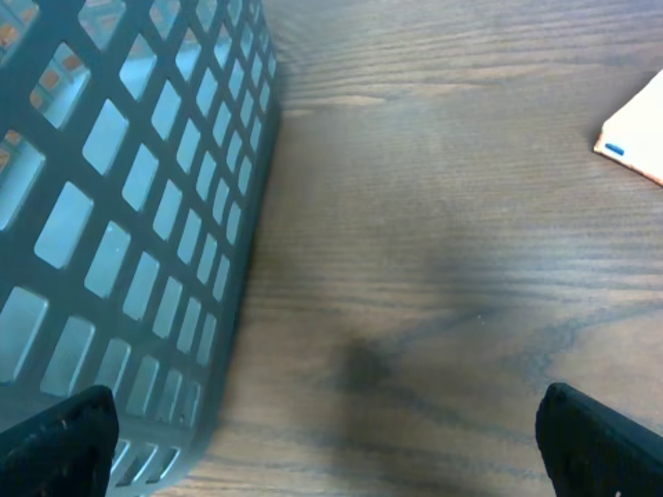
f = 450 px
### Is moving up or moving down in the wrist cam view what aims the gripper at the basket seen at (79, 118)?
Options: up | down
up

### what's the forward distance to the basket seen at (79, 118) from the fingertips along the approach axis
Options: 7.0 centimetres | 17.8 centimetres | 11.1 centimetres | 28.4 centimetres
7.0 centimetres

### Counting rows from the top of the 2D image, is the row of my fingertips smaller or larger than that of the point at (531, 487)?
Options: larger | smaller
smaller

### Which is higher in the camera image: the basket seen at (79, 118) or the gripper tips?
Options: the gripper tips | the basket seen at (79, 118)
the basket seen at (79, 118)

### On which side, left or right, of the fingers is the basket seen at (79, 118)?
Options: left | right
left

